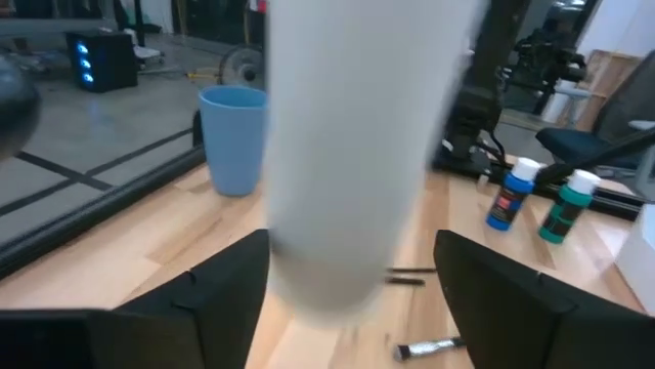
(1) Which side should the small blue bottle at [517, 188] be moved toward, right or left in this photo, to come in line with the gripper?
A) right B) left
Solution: B)
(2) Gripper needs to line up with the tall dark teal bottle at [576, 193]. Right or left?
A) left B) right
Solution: B)
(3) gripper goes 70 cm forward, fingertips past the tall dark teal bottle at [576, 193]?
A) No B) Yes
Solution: B)
